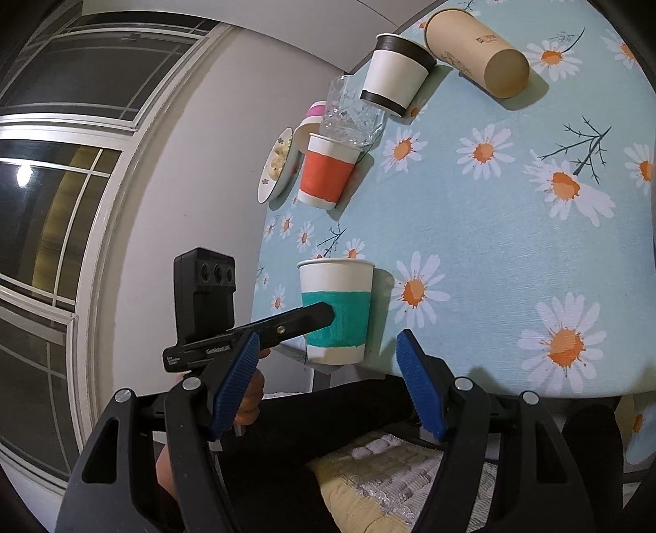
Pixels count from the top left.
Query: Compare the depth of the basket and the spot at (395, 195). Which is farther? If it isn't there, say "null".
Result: null
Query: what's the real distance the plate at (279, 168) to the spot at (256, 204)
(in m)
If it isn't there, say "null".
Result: About 0.407 m
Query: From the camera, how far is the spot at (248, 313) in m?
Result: About 0.843 m
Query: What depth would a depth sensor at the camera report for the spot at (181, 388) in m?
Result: About 0.068 m
